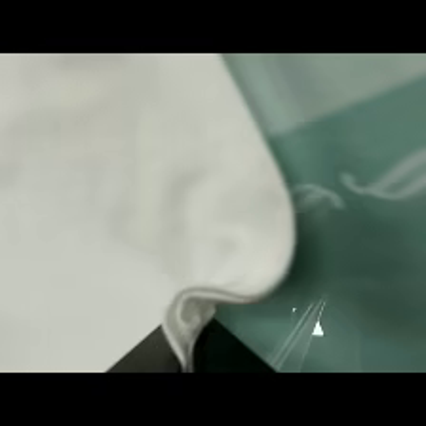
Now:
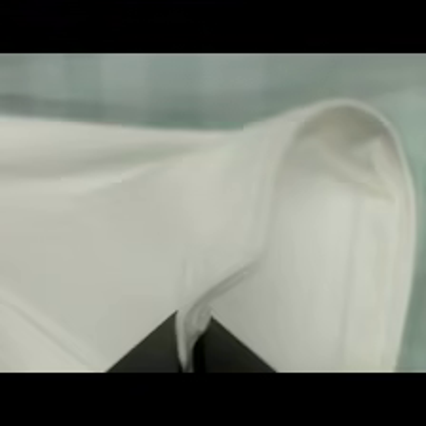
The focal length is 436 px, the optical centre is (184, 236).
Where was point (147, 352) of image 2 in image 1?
on the gripper
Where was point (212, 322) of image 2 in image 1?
on the gripper
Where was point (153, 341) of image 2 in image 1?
on the gripper
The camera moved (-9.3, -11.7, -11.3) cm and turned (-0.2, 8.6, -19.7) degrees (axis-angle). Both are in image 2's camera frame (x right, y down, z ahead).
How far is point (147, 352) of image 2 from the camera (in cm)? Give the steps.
Match in image 1: it moves with the camera, so can't triangulate
Estimated depth: about 14.5 cm
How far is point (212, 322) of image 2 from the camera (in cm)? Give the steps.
Match in image 1: it moves with the camera, so can't triangulate
Estimated depth: about 17.9 cm
